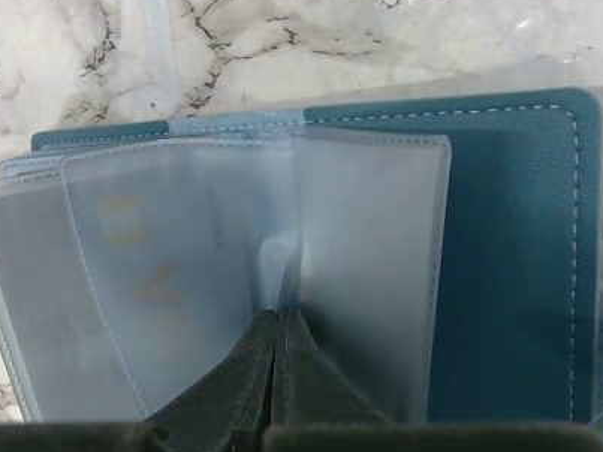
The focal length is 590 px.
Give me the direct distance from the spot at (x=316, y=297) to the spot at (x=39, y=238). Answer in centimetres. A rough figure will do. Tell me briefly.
Just about 6 cm.
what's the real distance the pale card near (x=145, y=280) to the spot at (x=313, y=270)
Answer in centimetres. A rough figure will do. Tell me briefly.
I get 4 cm.
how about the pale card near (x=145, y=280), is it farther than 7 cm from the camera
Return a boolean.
true
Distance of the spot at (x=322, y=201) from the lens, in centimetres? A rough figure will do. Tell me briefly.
That's 13 cm.
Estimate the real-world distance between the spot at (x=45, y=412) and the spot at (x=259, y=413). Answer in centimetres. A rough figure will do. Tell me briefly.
Approximately 7 cm.
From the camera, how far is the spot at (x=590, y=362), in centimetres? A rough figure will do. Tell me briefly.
The depth is 10 cm.
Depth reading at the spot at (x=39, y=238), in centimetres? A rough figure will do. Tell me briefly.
Approximately 12 cm.
